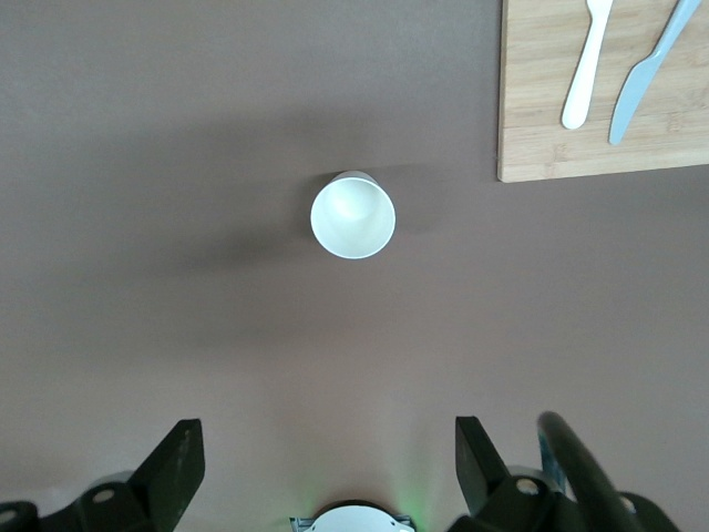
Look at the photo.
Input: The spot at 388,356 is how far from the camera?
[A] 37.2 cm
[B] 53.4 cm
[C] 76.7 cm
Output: B
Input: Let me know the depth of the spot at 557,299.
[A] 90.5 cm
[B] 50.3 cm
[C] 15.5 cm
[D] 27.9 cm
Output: B
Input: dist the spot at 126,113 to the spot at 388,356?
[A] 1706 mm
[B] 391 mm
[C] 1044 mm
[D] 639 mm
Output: B
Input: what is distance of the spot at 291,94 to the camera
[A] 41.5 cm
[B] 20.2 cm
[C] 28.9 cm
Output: A
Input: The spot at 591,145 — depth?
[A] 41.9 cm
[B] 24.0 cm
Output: A
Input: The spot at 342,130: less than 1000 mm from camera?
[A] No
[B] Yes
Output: B
